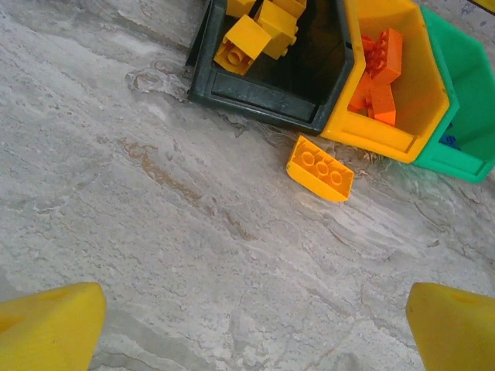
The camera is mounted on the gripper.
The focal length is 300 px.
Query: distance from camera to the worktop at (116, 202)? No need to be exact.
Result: 20 cm.
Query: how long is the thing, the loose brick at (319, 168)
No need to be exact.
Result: 6 cm.
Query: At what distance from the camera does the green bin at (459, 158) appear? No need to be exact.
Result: 34 cm.
